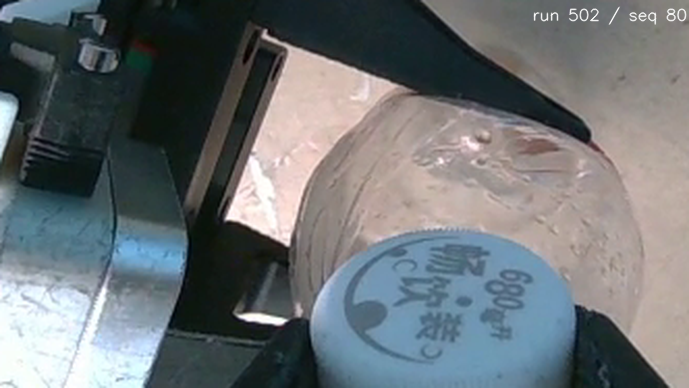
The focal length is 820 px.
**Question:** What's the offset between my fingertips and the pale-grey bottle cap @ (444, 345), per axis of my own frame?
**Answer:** Left: 0 centimeters, up: 1 centimeter and back: 1 centimeter.

